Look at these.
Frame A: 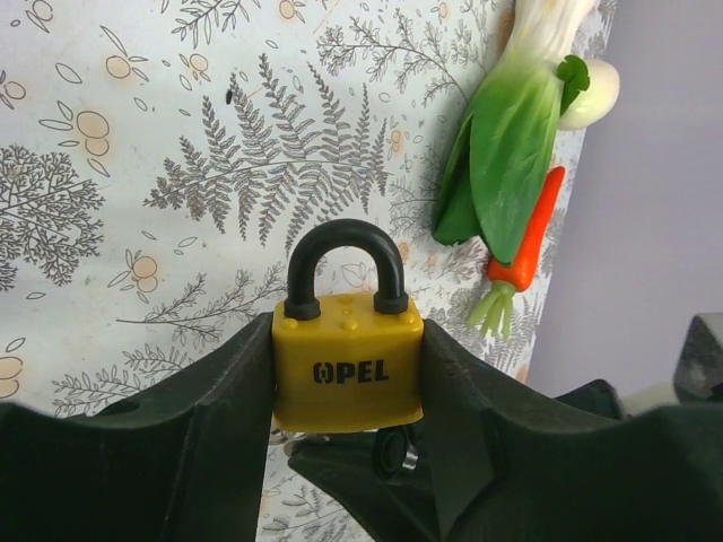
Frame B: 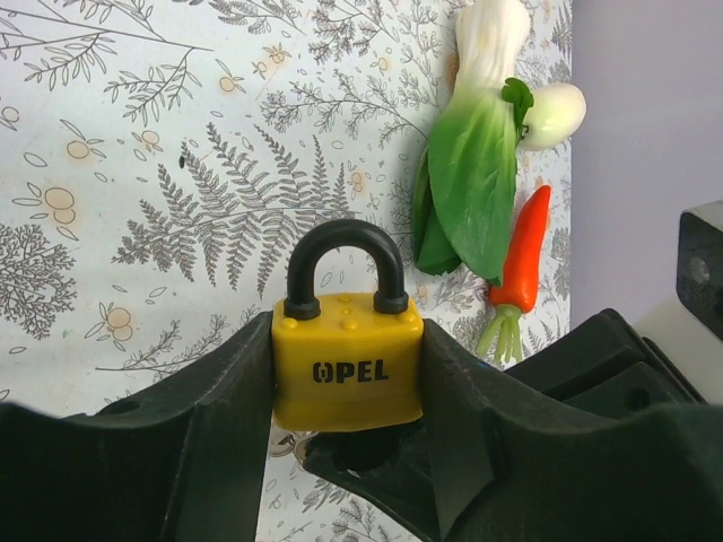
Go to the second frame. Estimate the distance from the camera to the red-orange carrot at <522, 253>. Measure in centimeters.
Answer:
approximately 41.3 cm
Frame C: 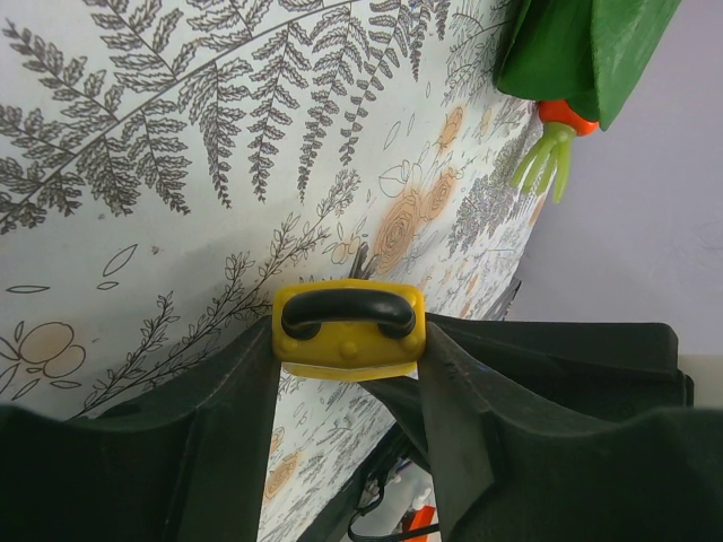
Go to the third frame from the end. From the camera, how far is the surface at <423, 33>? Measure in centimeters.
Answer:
approximately 28.6 cm
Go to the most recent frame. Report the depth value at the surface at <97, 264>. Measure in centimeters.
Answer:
approximately 9.2 cm
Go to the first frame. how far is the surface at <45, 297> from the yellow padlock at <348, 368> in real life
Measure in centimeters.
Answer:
approximately 12.4 cm
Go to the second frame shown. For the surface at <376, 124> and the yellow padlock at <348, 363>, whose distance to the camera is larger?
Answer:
the surface at <376, 124>
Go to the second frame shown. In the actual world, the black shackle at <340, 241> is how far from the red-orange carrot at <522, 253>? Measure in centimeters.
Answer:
approximately 33.6 cm
